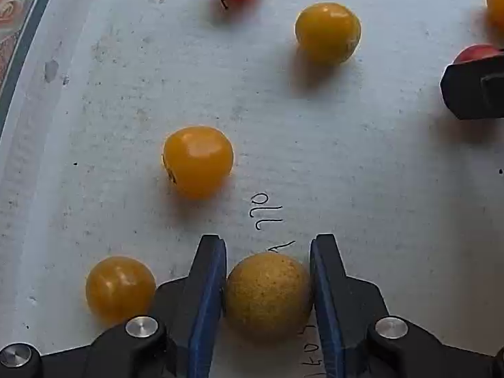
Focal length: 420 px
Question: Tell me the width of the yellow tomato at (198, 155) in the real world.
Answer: 0.021 metres

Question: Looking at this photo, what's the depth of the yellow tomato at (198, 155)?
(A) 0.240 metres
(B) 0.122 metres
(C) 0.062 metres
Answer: B

